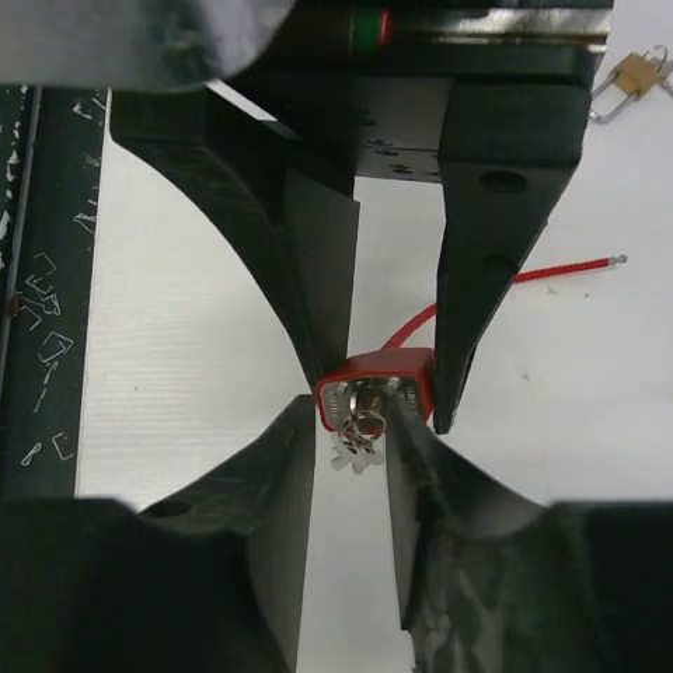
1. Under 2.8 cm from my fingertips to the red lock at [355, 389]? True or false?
True.
